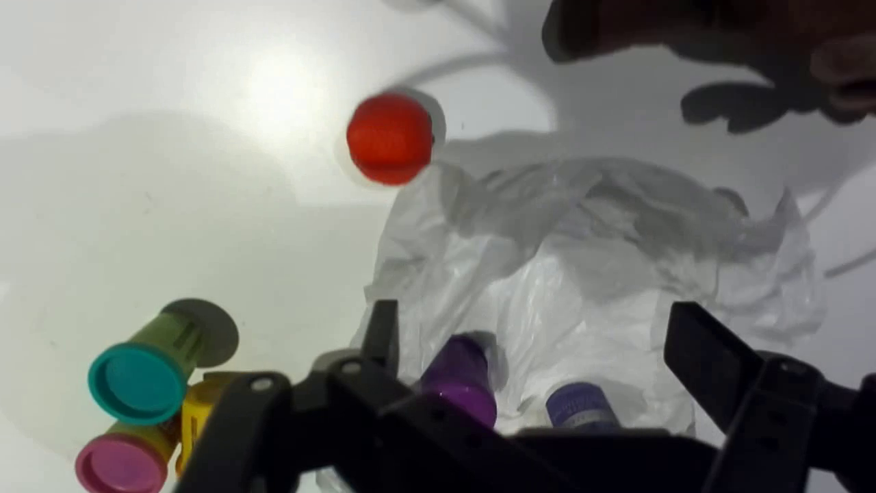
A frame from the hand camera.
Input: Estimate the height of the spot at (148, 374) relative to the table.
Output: around 52mm
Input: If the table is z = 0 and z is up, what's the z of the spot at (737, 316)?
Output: around 59mm
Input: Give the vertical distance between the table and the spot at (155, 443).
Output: around 48mm
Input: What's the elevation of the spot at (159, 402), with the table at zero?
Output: around 53mm
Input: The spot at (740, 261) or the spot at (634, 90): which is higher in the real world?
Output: the spot at (740, 261)
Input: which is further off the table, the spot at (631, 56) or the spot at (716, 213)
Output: the spot at (716, 213)
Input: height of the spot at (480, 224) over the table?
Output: around 58mm
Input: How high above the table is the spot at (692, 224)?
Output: around 44mm
